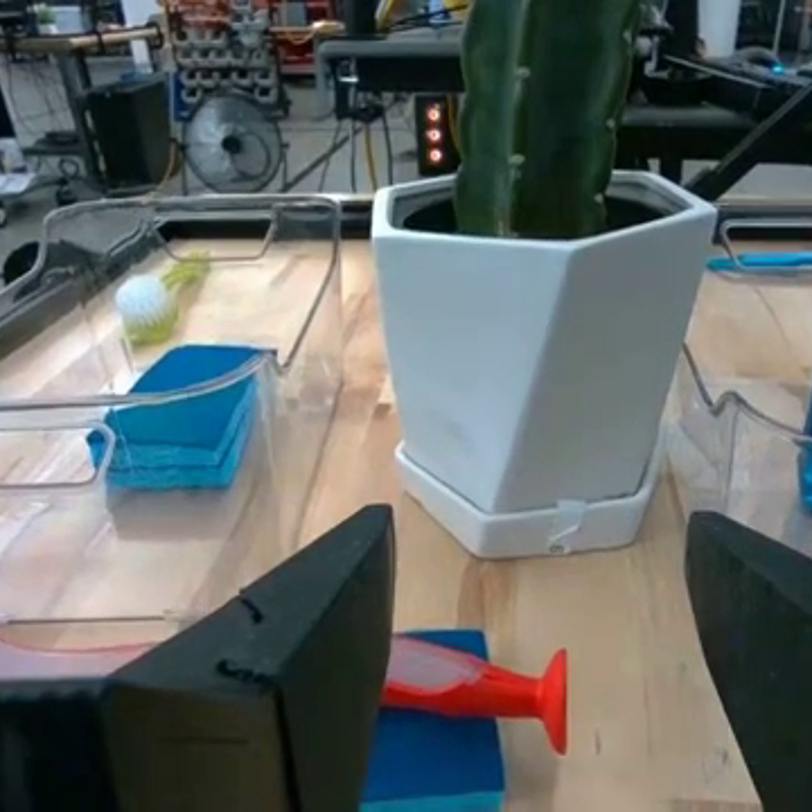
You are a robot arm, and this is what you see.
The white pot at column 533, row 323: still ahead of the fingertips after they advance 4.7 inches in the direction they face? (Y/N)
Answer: Y.
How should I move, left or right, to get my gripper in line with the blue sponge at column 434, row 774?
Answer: Left.
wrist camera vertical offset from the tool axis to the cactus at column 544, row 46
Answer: Up: 3.4 inches.
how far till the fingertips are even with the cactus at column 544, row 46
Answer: 6.7 inches.
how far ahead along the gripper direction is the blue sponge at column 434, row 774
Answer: 2.9 inches.
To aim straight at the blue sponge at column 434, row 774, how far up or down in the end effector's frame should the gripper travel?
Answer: Down: 4.9 inches.
